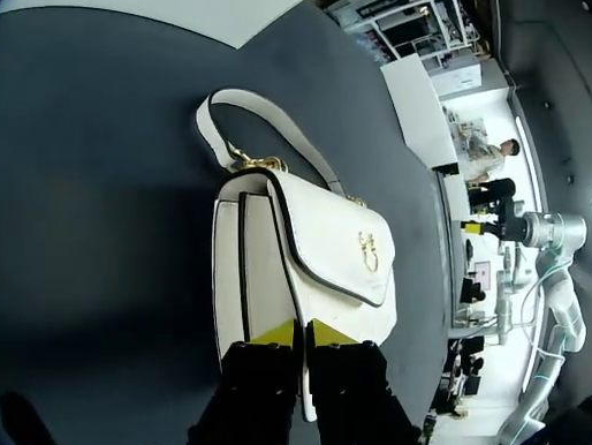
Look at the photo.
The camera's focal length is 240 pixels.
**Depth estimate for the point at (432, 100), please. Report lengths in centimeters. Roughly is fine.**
58

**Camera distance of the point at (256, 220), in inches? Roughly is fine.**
5

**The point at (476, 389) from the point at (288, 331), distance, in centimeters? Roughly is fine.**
570

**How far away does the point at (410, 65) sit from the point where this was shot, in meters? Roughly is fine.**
0.61

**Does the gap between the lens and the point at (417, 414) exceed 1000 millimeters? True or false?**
False.

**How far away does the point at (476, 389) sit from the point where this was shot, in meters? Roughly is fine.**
3.02

